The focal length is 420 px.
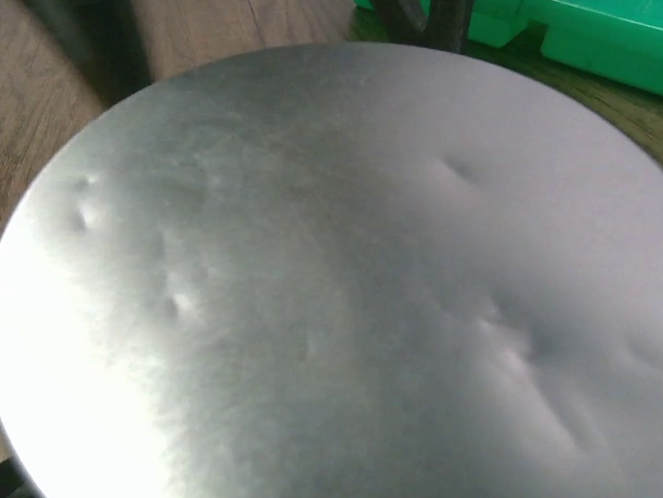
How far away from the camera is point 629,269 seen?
51mm

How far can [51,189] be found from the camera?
59 millimetres

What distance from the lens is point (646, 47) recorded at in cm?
16.8

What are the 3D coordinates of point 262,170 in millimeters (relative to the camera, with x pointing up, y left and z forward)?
(11, 10, 60)

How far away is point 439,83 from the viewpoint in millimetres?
69

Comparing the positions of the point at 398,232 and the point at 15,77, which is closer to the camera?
the point at 398,232

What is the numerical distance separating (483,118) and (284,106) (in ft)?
0.10

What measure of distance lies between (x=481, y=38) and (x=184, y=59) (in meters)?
0.16

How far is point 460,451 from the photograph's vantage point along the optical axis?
43 millimetres

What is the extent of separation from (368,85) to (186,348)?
0.05 meters

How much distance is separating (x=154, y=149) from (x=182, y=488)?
4.6 centimetres

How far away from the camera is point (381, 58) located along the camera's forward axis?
7.3cm

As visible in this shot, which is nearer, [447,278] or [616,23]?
[447,278]

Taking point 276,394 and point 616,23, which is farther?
point 616,23

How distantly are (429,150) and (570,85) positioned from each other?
0.610 feet

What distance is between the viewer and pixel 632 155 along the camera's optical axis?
0.06m

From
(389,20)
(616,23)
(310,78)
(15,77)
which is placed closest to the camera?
(310,78)

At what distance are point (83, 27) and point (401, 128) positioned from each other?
52 millimetres

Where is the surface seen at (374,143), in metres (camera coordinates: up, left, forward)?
(0.015, -0.006, 0.062)

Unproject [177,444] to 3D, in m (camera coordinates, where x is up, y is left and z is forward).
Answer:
(-0.020, 0.016, 0.043)

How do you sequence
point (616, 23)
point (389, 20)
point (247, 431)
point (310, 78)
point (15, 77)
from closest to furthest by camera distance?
point (247, 431) → point (310, 78) → point (389, 20) → point (616, 23) → point (15, 77)

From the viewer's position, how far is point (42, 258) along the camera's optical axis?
0.06 m

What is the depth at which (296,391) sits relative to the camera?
45 mm
